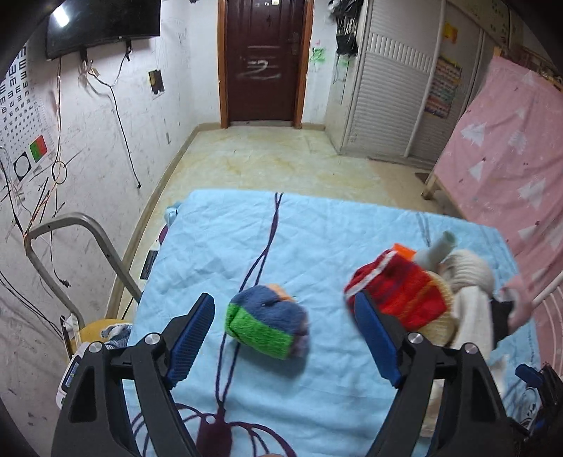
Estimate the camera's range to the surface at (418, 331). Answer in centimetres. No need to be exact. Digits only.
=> 13
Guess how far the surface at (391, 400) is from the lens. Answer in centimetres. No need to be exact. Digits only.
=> 13
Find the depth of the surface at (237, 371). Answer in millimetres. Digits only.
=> 142
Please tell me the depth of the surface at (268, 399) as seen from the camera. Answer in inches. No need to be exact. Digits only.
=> 5
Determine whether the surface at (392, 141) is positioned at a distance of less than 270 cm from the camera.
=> yes
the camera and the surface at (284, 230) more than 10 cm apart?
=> yes
